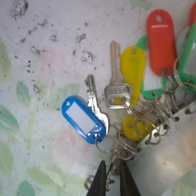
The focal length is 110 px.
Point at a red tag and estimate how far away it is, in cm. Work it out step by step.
Position in the image: (161, 42)
Endpoints: (148, 44), (175, 41)
Apparent size = sqrt((175 - 148)^2 + (44 - 41)^2) = 27 px
Actual size: about 2.1 cm
Depth = focal length * actual size / apparent size = 110 * 2.1 / 27 = 8.6 cm
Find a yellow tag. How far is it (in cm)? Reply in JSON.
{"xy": [133, 71], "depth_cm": 9.3}
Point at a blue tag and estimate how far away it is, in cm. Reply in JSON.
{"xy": [83, 119], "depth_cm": 10.0}
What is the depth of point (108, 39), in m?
0.094
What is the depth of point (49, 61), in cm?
9.9
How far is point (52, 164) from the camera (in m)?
0.112
